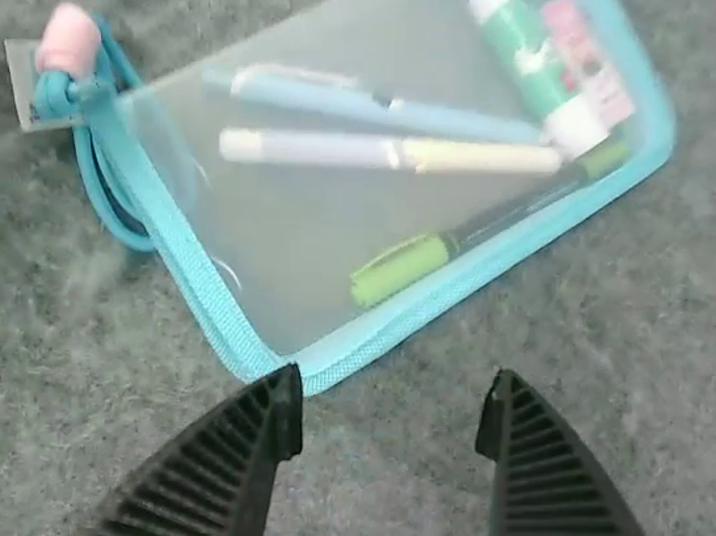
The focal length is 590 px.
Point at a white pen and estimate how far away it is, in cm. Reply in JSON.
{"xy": [241, 144], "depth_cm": 23.9}
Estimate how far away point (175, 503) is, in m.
0.091
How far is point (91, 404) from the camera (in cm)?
21.6
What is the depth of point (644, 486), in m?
0.249
